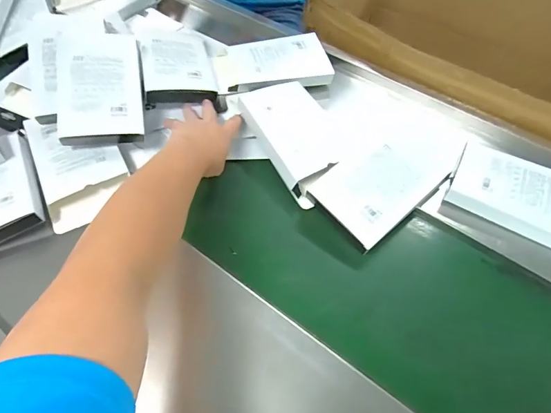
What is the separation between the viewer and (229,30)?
3.061 feet

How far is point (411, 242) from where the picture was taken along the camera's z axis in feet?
1.844

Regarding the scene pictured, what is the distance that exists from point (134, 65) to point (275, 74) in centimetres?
24.1

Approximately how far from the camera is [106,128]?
0.560 meters

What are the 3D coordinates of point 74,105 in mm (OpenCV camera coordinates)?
(-290, -146, 548)

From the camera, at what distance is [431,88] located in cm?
72.0

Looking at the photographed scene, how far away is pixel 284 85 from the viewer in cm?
67.3

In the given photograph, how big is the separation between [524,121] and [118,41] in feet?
2.257

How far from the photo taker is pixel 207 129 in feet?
1.758

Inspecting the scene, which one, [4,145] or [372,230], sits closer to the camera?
[372,230]

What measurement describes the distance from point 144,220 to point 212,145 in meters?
0.189

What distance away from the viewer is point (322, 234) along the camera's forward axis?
56.9 centimetres

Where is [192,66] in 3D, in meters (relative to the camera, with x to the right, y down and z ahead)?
(-0.147, -0.247, 0.677)

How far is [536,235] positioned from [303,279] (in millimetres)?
328

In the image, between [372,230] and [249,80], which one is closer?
[372,230]

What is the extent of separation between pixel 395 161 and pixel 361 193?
0.249ft

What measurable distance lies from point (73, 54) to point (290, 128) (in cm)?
35.5

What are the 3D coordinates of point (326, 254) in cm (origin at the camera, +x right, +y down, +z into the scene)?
(7.3, 6.9, 55.7)

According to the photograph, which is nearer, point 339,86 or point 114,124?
point 114,124

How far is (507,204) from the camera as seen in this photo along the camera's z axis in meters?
0.555

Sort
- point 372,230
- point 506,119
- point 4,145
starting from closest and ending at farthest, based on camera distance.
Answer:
point 372,230 → point 4,145 → point 506,119

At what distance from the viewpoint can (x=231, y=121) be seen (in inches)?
24.13

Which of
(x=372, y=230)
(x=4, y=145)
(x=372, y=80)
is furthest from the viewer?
(x=372, y=80)
